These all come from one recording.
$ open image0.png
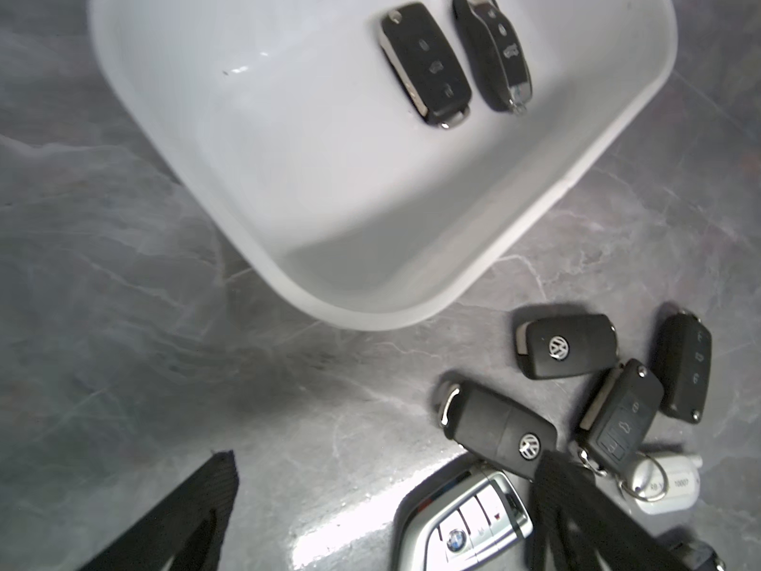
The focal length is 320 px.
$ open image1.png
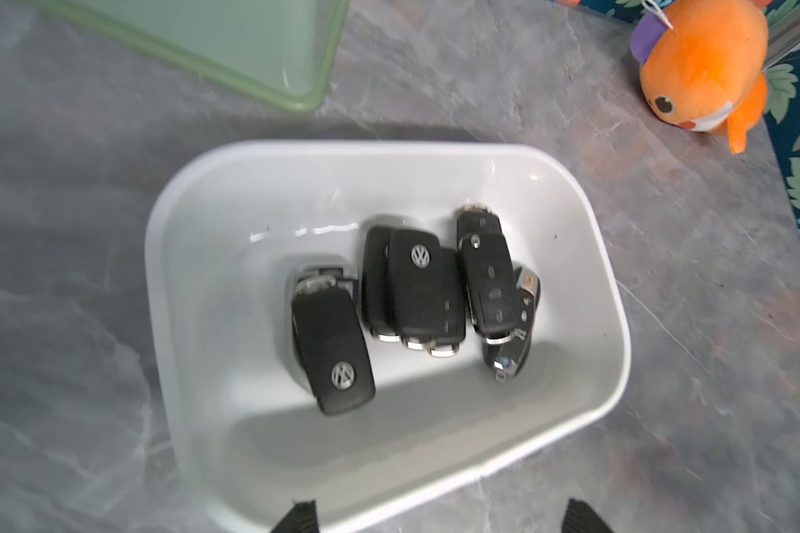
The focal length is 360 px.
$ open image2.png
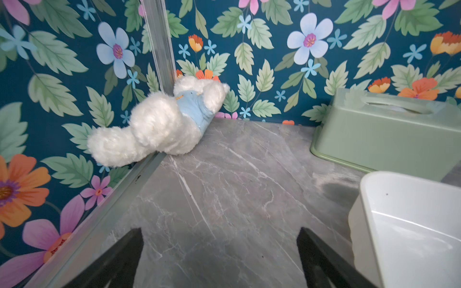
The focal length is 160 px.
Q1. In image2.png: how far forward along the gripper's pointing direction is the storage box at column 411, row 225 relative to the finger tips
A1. 0.087 metres

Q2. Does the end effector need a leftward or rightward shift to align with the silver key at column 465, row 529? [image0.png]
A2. right

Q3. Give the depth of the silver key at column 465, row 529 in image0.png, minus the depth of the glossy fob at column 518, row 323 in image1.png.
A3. -0.084 metres

